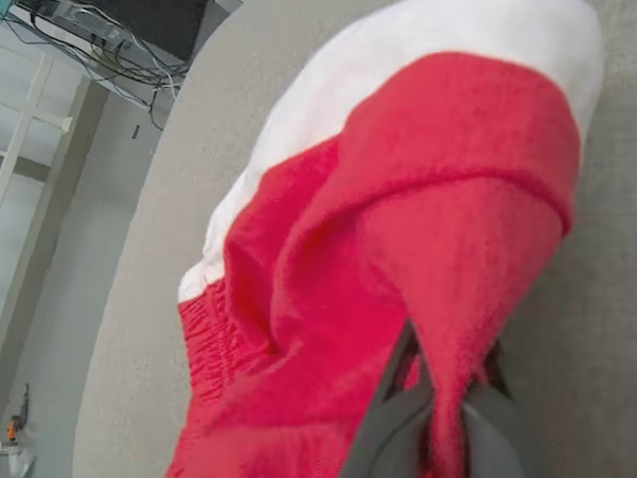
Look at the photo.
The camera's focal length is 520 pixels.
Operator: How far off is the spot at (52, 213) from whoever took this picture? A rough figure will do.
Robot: Approximately 204 centimetres.
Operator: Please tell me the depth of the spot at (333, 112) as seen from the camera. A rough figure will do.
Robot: Approximately 14 centimetres.
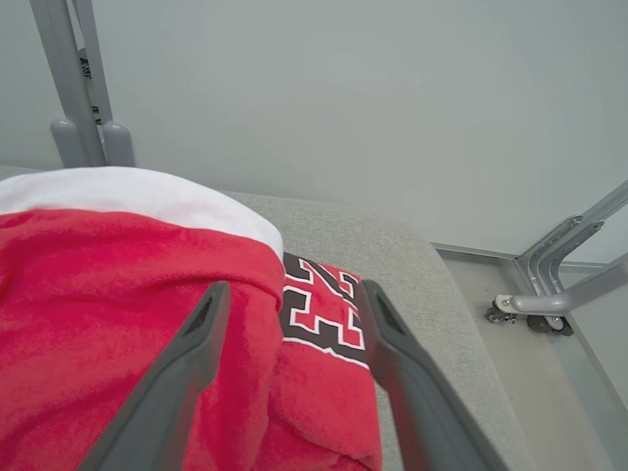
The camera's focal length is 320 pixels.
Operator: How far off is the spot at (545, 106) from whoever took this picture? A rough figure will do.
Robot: Approximately 54 centimetres.
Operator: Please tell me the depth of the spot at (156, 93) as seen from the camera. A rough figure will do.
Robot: Approximately 43 centimetres.
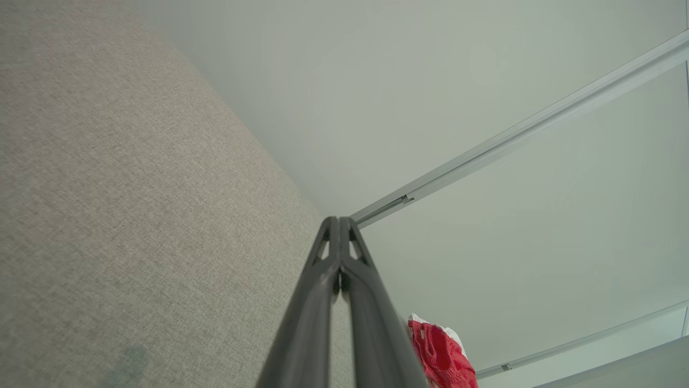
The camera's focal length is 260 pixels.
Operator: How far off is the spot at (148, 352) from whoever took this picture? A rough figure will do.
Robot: Approximately 14 centimetres.
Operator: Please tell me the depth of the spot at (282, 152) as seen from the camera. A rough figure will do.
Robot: Approximately 68 centimetres.
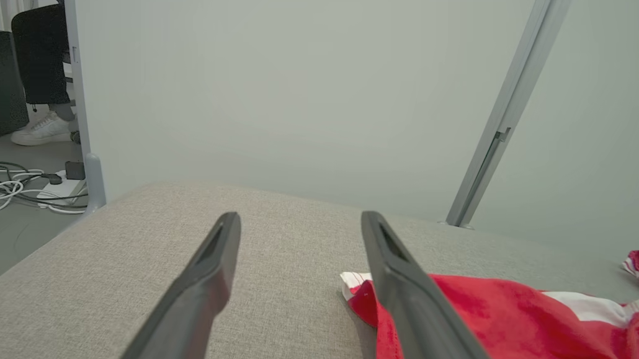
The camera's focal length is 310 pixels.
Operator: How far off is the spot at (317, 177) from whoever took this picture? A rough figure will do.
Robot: Approximately 73 centimetres.
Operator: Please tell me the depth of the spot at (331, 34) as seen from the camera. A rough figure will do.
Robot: Approximately 60 centimetres.
